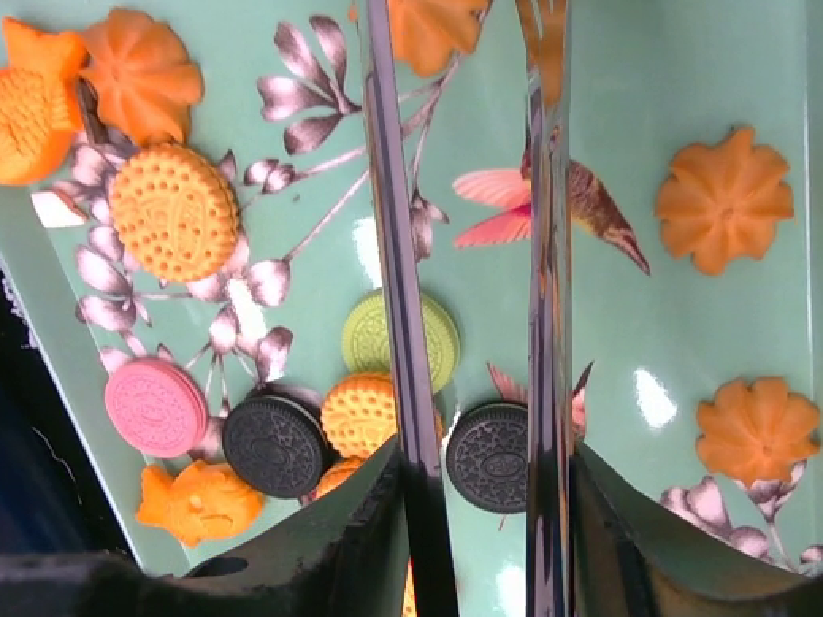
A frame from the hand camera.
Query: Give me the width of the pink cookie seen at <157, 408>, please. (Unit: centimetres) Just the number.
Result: 4.4
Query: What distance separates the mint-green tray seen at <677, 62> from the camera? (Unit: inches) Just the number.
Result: 7.4
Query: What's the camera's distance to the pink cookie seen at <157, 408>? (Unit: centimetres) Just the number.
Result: 26.3
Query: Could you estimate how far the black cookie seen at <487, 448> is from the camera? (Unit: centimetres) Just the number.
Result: 23.5
